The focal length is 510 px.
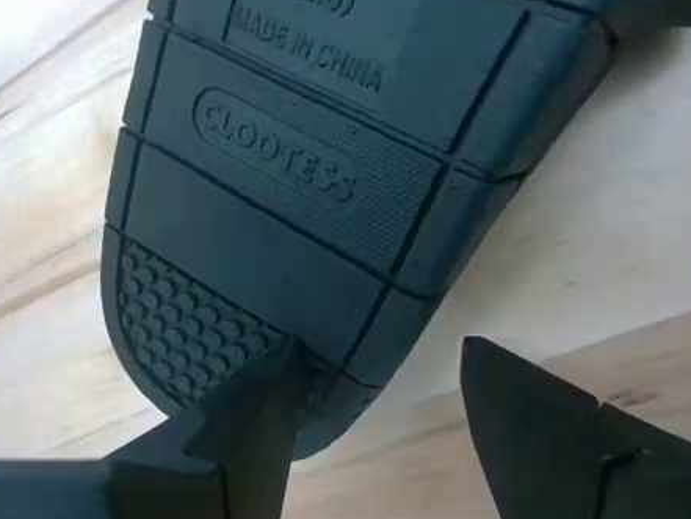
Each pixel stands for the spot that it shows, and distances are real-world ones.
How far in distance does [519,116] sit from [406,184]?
0.021 meters

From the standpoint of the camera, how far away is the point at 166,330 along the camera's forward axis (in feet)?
0.391

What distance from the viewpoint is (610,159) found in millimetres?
114

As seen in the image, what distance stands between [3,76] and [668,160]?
0.193 m

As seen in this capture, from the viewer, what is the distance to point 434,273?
9.1 centimetres

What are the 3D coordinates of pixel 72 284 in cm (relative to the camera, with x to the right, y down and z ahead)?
(-8.5, 0.8, 15.5)

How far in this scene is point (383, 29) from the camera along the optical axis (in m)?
0.083

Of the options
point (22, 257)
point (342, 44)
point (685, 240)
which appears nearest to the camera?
point (342, 44)

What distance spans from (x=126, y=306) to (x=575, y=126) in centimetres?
11.3

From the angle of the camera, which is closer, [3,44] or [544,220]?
[544,220]

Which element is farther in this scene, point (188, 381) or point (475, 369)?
point (188, 381)

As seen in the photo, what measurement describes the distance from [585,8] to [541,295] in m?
0.064

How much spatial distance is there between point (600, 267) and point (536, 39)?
0.060 metres

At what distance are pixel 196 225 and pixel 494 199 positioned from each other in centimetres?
6.1

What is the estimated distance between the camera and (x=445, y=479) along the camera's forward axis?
12.3cm

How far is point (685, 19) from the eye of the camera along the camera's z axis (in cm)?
9.7

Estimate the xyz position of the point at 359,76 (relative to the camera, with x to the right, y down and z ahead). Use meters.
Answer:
(0.002, -0.031, 0.087)

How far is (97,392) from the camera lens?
0.499 feet

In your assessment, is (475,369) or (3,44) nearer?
(475,369)

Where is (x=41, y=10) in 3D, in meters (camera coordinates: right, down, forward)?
(-0.097, -0.079, 0.159)

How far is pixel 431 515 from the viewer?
0.407ft

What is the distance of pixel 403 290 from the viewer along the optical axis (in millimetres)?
93

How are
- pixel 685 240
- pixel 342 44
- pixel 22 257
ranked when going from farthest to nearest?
pixel 22 257 > pixel 685 240 > pixel 342 44
